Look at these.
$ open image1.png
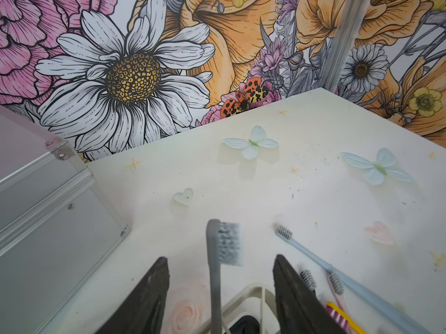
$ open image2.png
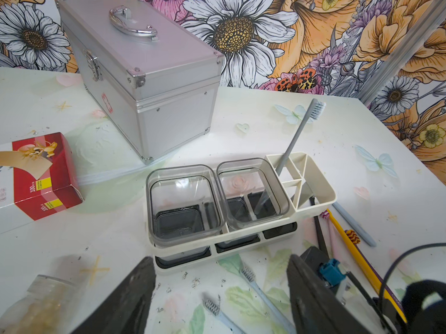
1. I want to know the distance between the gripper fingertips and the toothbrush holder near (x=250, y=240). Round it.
Around 0.20 m to the toothbrush holder near (x=250, y=240).
